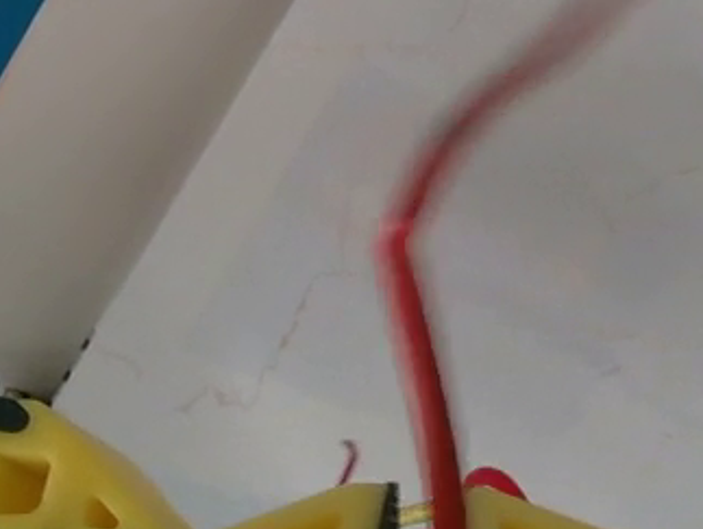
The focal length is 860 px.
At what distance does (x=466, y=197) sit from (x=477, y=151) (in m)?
0.03

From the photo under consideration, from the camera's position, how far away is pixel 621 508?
0.32m

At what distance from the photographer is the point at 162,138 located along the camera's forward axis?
704 mm

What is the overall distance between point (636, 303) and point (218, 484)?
26.5cm

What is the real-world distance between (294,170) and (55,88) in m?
0.22

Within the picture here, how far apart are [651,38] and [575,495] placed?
204 mm

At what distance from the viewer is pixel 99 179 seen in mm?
691

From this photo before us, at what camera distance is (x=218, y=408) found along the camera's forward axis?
51.5cm

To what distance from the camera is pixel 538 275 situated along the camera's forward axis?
0.38 m

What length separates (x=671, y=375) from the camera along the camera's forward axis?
0.32 metres

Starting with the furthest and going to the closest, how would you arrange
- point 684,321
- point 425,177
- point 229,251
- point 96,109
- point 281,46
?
point 96,109
point 281,46
point 229,251
point 425,177
point 684,321

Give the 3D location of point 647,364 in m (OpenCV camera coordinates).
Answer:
(0.115, 0.039, 0.326)

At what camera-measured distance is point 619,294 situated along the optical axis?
34.5 centimetres

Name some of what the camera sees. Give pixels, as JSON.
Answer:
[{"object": "red cable", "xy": [418, 349]}]

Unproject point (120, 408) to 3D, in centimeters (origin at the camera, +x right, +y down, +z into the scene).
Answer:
(-15.5, 9.6, 59.5)

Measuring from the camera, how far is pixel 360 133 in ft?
1.67

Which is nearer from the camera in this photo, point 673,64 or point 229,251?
point 673,64

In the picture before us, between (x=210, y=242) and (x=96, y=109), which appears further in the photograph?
(x=96, y=109)
